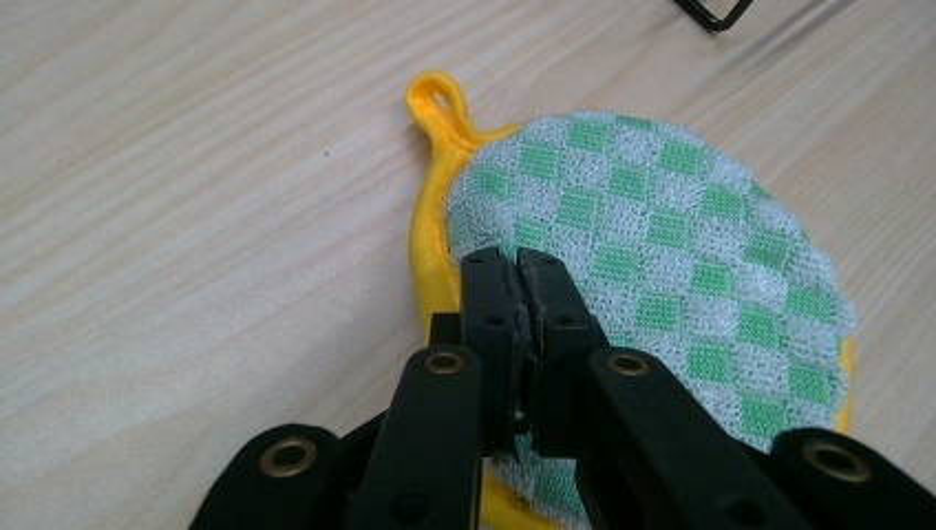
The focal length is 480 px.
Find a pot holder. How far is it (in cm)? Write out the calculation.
Location: (599, 188)
Edges: (422, 186), (848, 331)
Apparent size = sqrt((848 - 422)**2 + (331 - 186)**2) = 450 px
Physical size ~ 11.8 cm
Depth = focal length * physical size / apparent size = 480 * 11.8 / 450 = 12.6 cm
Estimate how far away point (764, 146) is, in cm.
17.0
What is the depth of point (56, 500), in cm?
11.0
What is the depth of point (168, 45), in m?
0.154
